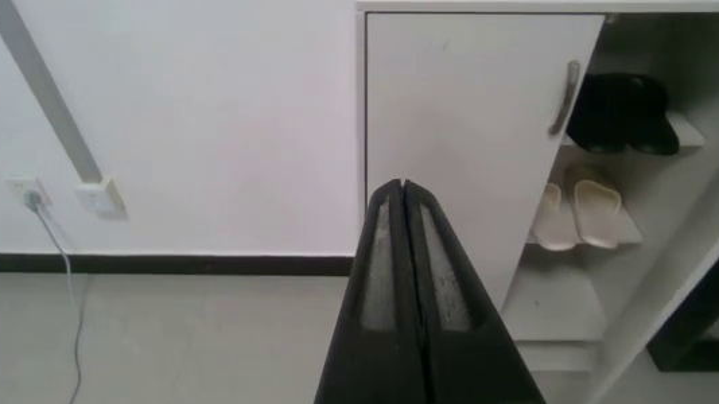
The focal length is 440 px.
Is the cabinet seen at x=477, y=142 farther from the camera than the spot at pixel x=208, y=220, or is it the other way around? It would be the spot at pixel x=208, y=220.
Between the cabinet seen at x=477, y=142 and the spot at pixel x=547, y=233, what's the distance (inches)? roughly 12.9 inches
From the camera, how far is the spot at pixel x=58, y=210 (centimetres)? Close to 106.9 centimetres.
